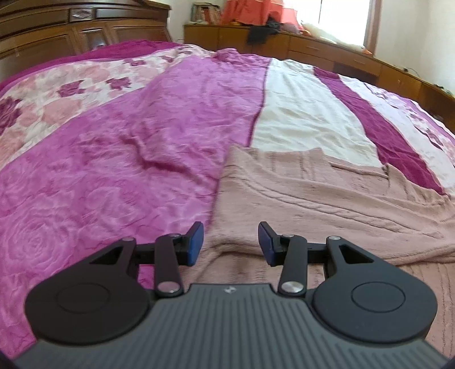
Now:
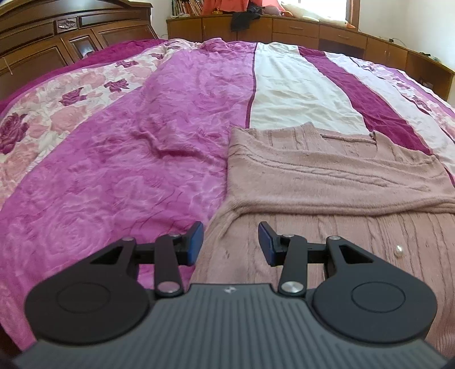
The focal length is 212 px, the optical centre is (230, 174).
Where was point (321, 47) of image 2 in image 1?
[336, 70]
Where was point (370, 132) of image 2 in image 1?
[383, 165]
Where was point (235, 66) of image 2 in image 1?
[245, 78]
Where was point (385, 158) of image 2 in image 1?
[397, 197]
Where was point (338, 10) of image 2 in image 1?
[356, 34]
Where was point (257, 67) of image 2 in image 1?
[268, 82]
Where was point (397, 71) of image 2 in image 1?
[410, 102]
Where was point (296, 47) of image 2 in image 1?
[311, 67]
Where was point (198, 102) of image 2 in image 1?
[198, 111]
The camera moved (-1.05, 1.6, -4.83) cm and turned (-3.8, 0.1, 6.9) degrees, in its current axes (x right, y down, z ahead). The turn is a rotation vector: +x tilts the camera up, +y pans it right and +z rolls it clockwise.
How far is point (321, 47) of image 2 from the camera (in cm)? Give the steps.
In image 1: (336, 70)
Lens distortion: too large to triangulate
Estimated depth: about 192.7 cm
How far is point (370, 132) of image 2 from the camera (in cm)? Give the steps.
In image 1: (383, 165)
Lens distortion: too large to triangulate
Estimated depth: about 39.8 cm
